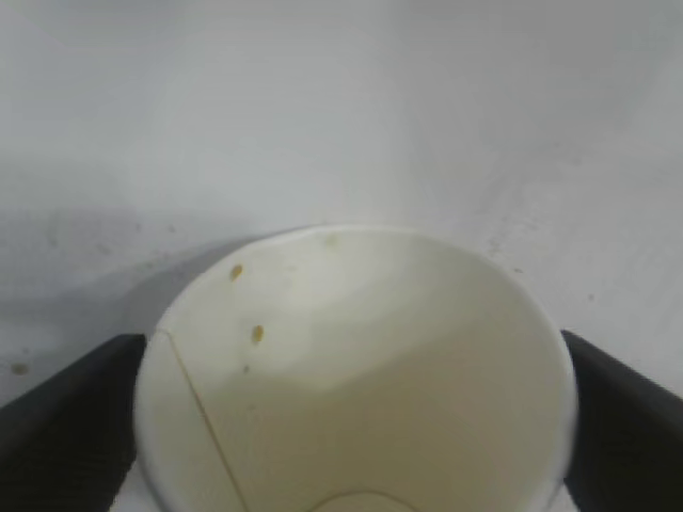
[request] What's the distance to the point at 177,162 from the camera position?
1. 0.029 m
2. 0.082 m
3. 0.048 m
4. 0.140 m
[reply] 4
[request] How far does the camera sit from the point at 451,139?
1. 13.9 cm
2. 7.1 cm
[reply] 1
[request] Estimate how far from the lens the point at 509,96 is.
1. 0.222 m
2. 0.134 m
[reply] 2
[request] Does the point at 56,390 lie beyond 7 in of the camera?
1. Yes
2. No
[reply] 2
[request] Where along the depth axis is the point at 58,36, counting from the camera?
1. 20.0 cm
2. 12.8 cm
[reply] 2
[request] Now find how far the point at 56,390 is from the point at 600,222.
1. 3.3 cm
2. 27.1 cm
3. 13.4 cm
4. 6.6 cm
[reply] 3
